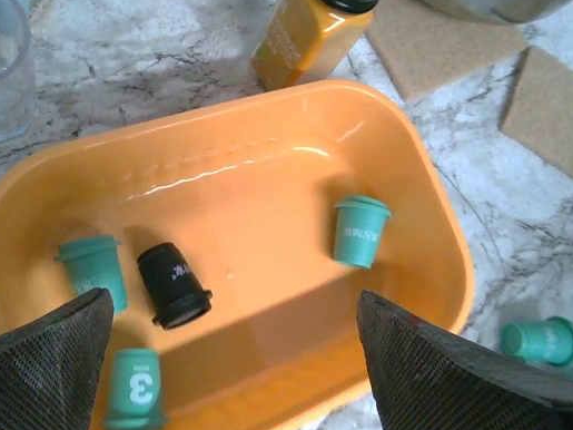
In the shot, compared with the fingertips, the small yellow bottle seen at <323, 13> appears higher.
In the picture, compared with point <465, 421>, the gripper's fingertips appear higher.
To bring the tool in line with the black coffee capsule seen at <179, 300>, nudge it left.
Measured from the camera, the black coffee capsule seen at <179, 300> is 231 mm away.
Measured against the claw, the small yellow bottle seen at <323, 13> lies right.
